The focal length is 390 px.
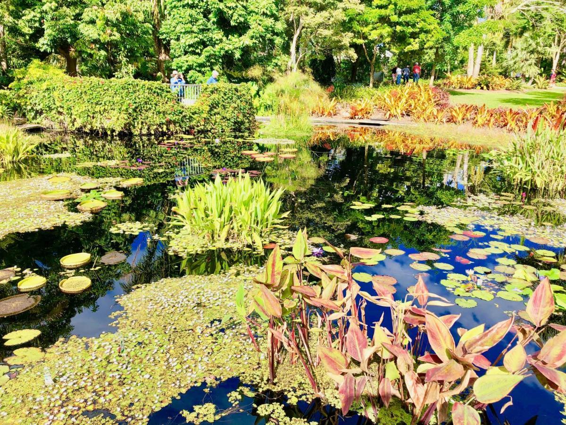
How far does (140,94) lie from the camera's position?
33.7 feet

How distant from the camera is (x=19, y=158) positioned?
733cm

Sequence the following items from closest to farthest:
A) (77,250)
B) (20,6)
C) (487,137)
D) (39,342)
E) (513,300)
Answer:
1. (39,342)
2. (513,300)
3. (77,250)
4. (487,137)
5. (20,6)

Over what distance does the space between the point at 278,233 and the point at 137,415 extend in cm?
262

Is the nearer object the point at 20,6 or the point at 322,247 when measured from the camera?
the point at 322,247

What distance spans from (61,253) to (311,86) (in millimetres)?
13705

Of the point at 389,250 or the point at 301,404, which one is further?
the point at 389,250

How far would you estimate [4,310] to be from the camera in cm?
276

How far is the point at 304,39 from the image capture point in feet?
73.3

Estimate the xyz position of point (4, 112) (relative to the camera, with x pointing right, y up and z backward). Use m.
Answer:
(-8.08, 2.89, -11.23)

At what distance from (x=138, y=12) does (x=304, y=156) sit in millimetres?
13049

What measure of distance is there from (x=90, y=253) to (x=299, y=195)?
296 centimetres

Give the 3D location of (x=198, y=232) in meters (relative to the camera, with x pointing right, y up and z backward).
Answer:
(-0.91, -0.21, -4.15)

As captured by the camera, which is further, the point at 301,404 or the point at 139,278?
the point at 139,278

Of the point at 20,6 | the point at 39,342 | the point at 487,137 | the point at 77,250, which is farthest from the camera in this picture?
the point at 20,6

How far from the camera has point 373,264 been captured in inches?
140

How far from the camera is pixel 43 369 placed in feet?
7.16

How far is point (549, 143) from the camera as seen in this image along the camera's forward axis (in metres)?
5.89

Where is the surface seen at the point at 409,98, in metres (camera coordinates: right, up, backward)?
(4.88, 4.41, -15.01)

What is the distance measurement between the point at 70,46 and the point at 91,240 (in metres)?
17.0

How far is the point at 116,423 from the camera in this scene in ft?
6.02

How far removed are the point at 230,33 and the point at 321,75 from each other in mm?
7383

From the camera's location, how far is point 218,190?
13.1 feet
